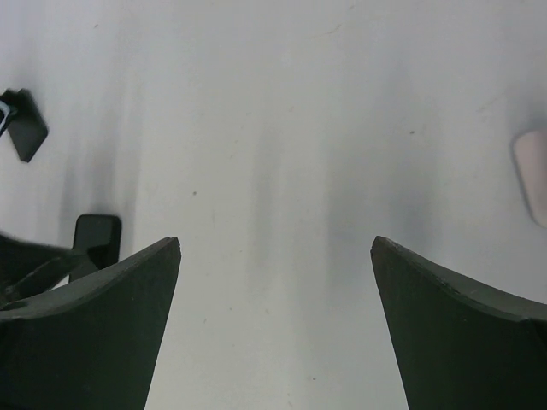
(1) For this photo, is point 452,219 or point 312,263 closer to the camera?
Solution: Point 452,219
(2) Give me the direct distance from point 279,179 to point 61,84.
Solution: 0.408 meters
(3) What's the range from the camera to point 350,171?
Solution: 0.283 meters
